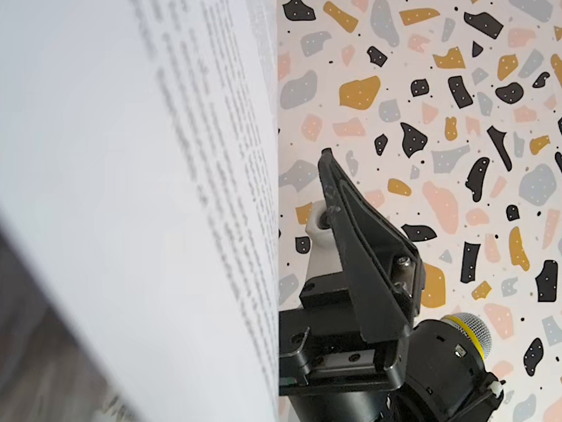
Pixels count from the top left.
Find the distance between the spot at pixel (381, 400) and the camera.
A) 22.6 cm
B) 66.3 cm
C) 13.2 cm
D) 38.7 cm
A)
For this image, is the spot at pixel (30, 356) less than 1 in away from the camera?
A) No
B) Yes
A)
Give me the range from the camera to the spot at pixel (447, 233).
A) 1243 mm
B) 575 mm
B)
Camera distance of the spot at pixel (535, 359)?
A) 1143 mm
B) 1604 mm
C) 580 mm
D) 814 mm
C)
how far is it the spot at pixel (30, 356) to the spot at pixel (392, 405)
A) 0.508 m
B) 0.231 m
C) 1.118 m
B)
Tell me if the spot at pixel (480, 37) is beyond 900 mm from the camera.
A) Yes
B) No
B)
